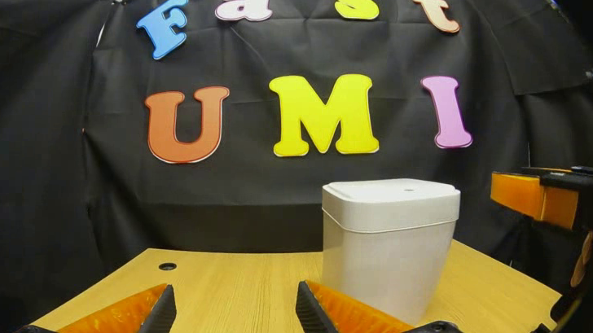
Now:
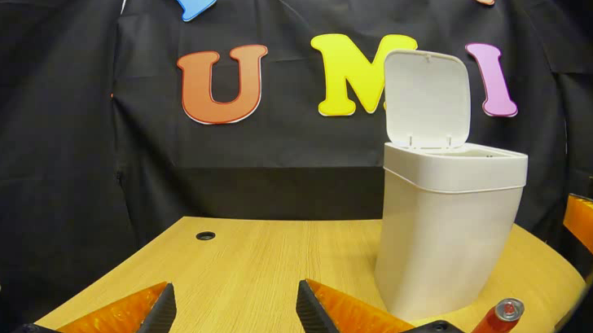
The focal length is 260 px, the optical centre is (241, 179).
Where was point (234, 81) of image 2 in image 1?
[196, 122]
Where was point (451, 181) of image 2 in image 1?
[369, 221]
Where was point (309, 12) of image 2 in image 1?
[270, 53]
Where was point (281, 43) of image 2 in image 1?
[242, 85]
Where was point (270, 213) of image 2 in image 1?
[227, 246]
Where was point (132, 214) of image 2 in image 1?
[99, 244]
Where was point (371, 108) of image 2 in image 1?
[323, 148]
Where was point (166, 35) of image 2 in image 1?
[137, 72]
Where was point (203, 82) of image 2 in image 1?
[168, 122]
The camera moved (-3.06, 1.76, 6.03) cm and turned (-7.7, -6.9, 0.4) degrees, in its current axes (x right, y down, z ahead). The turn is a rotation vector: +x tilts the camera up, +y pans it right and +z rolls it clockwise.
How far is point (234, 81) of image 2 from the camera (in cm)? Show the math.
Same point in image 1: (196, 122)
Lens distortion: too large to triangulate
Estimated depth ≈ 81.0 cm
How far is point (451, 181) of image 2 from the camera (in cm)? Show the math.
Same point in image 1: (369, 221)
Lens distortion: too large to triangulate
Estimated depth ≈ 20.5 cm
